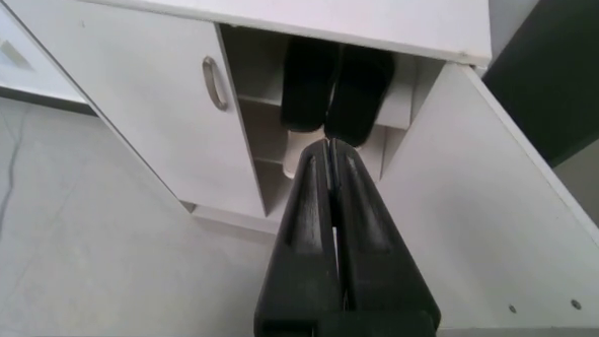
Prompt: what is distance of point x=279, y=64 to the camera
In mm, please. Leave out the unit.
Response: 603

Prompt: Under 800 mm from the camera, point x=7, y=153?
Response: No.

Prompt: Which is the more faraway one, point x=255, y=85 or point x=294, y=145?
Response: point x=294, y=145

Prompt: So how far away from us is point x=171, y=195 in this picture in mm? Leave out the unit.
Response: 1050

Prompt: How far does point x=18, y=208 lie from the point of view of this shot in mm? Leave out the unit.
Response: 1074

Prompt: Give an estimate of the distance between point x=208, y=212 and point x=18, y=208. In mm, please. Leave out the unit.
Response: 633

